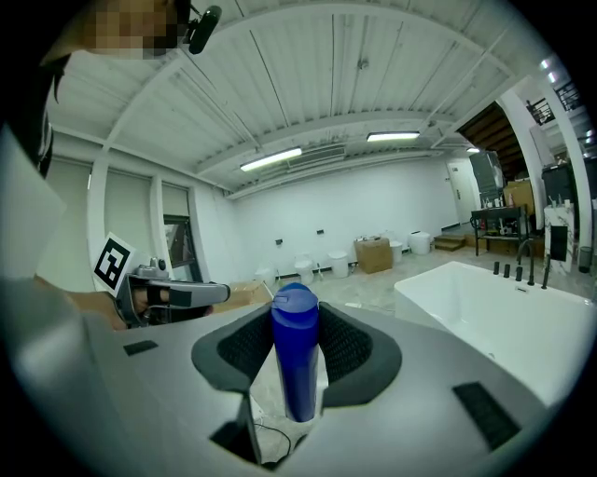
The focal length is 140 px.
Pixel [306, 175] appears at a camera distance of 3.34 m.
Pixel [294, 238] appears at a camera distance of 3.71 m.
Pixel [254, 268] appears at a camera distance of 3.91 m.
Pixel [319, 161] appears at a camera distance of 2.99 m.
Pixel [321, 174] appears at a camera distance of 3.51 m.
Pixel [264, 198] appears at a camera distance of 3.79 m.
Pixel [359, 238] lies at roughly 3.43 m from the camera.
